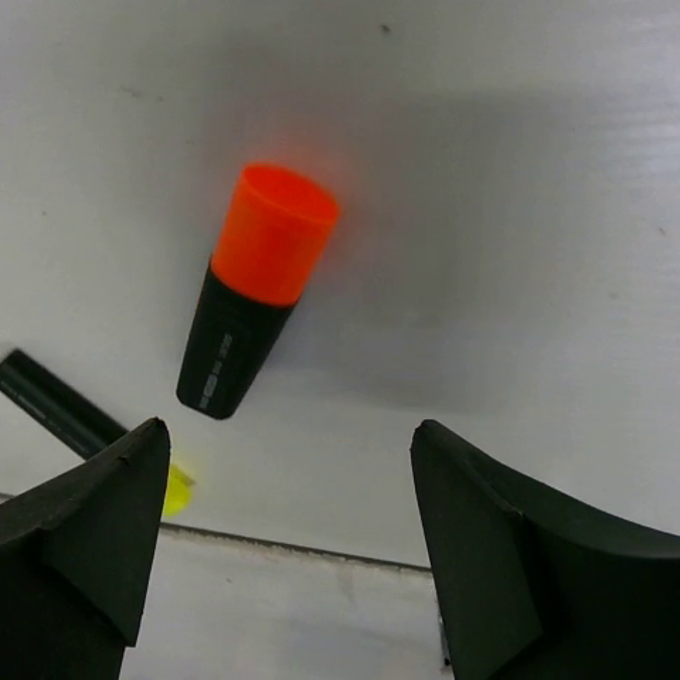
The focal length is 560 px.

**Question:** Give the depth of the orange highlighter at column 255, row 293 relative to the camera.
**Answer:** about 15.0 centimetres

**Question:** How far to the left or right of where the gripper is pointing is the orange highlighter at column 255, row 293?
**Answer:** 0.9 centimetres left

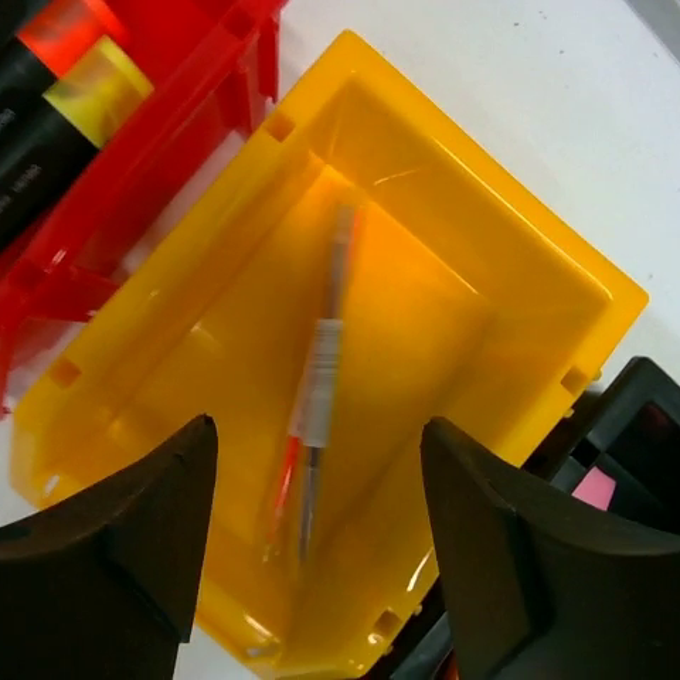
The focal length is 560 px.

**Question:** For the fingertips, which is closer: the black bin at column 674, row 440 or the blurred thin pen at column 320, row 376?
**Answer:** the blurred thin pen

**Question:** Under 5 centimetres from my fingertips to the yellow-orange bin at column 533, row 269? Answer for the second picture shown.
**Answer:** nope

